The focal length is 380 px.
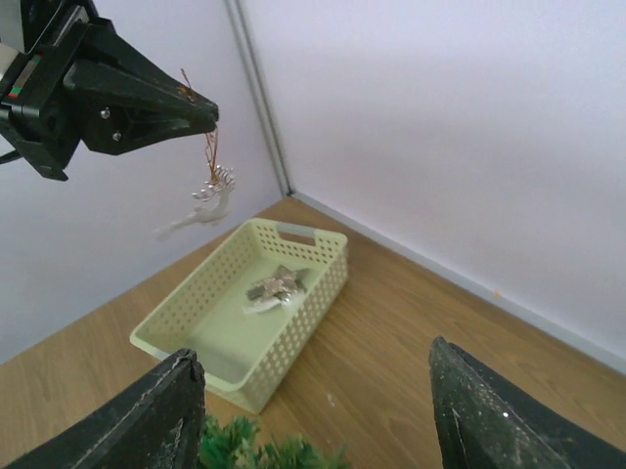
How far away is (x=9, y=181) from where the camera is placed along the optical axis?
615 mm

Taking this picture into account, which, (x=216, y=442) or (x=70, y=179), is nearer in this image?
(x=216, y=442)

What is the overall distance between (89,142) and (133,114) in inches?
1.27

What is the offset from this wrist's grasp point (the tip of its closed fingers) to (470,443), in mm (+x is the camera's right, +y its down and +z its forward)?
(31, 9, -19)

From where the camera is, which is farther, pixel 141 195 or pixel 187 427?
pixel 141 195

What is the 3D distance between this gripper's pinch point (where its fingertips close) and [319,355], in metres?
0.47

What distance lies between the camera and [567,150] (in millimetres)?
393

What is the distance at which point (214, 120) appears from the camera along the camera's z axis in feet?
0.78

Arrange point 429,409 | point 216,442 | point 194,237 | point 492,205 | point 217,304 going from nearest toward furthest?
point 216,442, point 429,409, point 492,205, point 217,304, point 194,237

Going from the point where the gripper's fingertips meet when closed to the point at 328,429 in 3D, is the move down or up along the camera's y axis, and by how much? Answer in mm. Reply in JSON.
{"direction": "down", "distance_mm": 200}

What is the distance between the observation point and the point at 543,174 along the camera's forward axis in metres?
0.43

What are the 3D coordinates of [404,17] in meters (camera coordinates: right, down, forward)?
(0.109, -0.266, 0.460)

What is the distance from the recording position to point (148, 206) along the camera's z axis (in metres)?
0.77

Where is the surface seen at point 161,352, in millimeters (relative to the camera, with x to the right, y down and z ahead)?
(-198, 151, 494)

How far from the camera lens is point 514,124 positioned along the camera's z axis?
423mm

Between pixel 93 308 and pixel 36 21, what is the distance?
2.331ft

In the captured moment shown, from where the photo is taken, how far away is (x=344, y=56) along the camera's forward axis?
1.894ft

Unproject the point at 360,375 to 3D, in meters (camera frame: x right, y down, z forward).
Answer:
(0.060, 0.185, 0.504)

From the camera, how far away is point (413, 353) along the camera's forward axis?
514mm

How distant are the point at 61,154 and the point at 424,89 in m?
0.42

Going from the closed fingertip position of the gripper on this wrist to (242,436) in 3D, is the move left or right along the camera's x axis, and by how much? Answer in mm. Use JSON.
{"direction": "left", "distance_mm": 51}

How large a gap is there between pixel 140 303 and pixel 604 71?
744 millimetres

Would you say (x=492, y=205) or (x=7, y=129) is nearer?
(x=7, y=129)

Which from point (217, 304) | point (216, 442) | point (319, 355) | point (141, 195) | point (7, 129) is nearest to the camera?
point (7, 129)

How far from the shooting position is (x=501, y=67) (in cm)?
40.1

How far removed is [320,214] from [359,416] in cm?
44.9

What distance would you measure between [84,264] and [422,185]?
64.5cm
